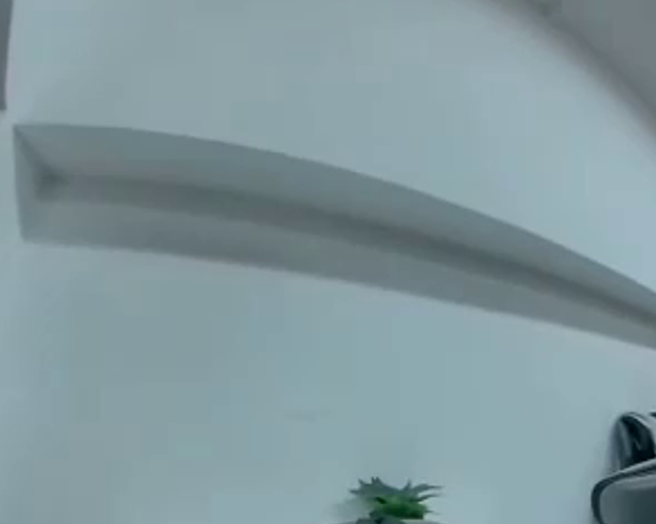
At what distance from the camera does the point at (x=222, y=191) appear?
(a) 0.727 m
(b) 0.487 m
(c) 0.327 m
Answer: a
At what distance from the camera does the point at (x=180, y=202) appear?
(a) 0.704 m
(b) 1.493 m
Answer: a
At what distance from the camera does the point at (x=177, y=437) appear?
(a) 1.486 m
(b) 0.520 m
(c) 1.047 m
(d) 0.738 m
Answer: b
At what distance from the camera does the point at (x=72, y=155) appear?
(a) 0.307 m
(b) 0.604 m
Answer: b
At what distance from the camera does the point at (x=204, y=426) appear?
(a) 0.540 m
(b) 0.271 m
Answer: a
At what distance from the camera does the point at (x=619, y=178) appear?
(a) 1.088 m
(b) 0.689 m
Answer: a
